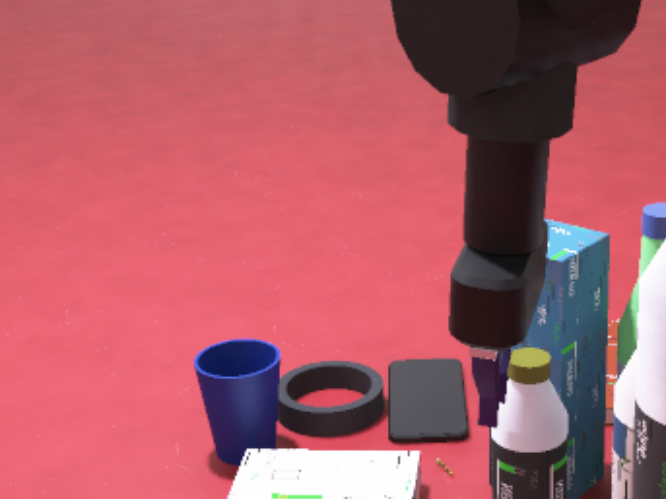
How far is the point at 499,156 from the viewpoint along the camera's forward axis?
2.144 ft

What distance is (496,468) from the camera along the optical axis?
85.9 centimetres

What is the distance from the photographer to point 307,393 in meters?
1.118

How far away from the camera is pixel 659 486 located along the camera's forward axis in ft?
2.446

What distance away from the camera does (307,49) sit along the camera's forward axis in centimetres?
245.0

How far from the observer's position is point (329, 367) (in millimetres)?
1116

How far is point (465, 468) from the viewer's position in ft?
3.225

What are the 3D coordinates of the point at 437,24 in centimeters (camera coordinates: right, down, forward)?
(5.4, -11.5, 62.0)

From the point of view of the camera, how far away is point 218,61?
2392mm

